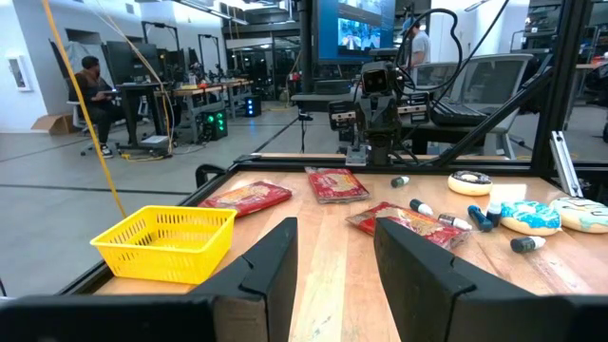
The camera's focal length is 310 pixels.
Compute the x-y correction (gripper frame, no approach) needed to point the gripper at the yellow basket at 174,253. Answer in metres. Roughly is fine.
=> Left by 0.16 metres and down by 0.15 metres.
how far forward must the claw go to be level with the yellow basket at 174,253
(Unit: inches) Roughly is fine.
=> Approx. 8 inches.
